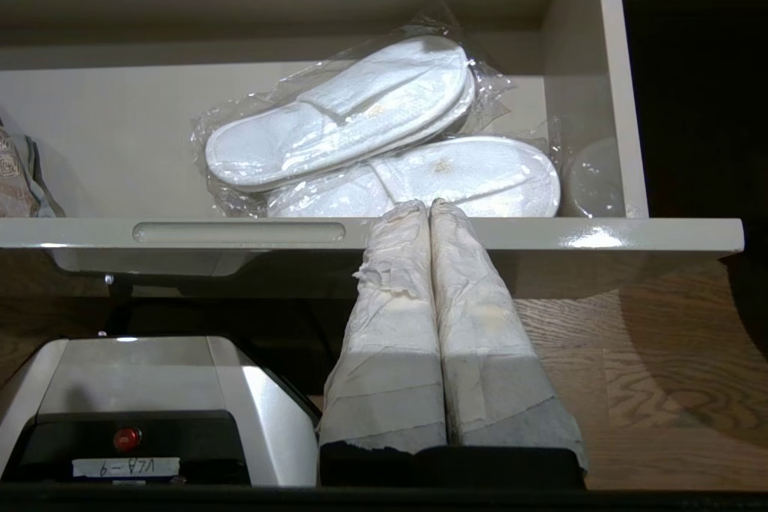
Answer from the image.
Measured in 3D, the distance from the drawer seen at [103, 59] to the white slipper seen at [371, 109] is 323 millimeters.
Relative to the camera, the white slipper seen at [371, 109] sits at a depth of 458 millimeters.
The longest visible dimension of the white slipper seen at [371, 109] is 261 millimeters.
